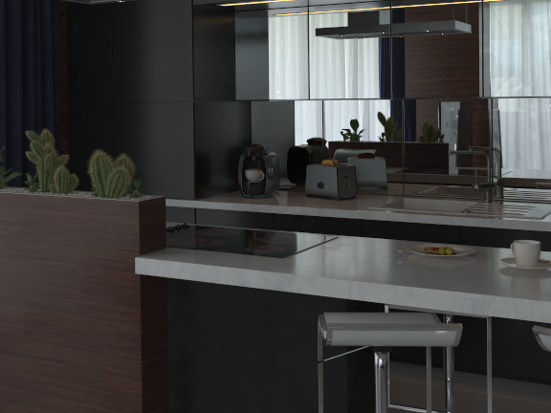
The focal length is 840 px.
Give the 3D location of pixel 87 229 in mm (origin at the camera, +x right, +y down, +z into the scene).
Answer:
(-724, 91, 3239)

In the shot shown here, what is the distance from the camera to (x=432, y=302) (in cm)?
263

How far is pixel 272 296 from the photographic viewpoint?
3.11 meters

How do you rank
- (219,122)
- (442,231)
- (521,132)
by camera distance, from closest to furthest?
1. (442,231)
2. (521,132)
3. (219,122)

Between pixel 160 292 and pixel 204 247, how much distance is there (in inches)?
9.4

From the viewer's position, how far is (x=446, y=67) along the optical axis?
4.55 meters

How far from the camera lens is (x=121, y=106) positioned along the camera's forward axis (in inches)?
196

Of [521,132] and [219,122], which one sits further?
[219,122]

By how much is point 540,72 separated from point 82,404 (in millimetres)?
2738

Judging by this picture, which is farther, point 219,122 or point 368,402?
point 219,122

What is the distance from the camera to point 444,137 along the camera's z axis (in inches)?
189

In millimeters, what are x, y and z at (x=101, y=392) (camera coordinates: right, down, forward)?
(-668, 711, 3295)

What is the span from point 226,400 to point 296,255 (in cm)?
61

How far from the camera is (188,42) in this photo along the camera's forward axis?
470 centimetres

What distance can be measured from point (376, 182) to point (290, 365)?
6.91ft

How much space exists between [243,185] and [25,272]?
176 cm

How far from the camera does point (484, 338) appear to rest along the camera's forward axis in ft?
13.7

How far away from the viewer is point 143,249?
316 centimetres

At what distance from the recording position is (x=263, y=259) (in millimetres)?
3076

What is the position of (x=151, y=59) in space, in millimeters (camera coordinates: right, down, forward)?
(-720, -852, 4830)

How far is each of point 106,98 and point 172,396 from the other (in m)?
2.23

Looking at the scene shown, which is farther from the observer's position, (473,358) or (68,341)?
(473,358)

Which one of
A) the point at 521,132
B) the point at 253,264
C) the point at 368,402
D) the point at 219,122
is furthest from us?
the point at 219,122
